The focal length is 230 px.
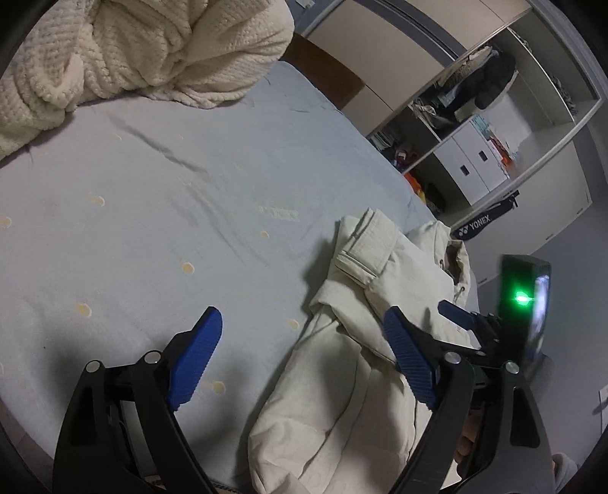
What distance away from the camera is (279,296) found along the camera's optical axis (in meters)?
0.259

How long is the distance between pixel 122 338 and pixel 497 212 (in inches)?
94.90

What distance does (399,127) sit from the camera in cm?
158.6

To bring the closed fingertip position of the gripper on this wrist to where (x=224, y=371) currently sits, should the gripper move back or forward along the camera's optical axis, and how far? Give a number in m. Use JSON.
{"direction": "forward", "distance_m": 0.043}

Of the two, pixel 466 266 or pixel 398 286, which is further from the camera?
pixel 466 266

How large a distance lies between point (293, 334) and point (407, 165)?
5.621ft

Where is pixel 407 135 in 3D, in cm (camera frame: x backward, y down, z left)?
(-160.7, -91.5, -83.9)

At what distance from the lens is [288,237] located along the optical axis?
1.061 feet

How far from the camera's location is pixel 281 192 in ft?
1.220

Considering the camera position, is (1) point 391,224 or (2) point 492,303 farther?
(2) point 492,303

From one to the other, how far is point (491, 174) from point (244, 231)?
1.738 metres

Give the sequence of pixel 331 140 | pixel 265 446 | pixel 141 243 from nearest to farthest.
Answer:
pixel 265 446 < pixel 141 243 < pixel 331 140

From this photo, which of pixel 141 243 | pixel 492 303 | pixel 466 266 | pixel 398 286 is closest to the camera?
pixel 141 243

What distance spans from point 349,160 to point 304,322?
562 mm

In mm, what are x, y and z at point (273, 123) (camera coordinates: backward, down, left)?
(-521, -312, 77)

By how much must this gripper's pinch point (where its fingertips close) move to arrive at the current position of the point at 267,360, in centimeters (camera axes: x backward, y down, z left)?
(-7.7, 7.3, 3.5)

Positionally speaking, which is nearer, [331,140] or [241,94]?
[241,94]

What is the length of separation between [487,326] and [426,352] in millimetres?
157

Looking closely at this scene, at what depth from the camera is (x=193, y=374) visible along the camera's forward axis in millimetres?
76

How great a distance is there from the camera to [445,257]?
603 millimetres

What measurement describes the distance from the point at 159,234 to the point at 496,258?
2.656 metres

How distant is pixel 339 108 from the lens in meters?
1.027

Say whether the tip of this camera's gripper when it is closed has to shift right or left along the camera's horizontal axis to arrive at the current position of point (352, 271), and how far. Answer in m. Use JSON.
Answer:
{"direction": "right", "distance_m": 0.054}

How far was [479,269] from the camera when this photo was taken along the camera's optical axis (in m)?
1.946

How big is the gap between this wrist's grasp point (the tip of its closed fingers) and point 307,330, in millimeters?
128

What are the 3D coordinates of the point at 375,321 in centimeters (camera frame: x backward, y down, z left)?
(-25.2, 8.4, -8.2)

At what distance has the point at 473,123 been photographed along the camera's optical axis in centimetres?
110.4
